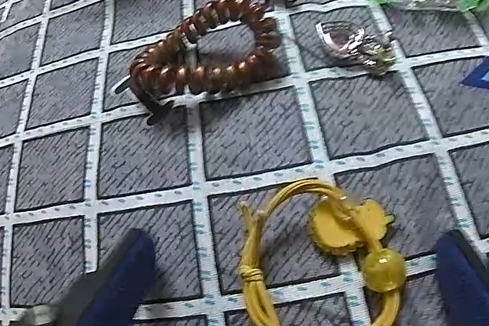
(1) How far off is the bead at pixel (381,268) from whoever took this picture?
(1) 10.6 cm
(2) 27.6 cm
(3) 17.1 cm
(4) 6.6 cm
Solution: 1
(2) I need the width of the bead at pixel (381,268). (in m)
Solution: 0.013 m
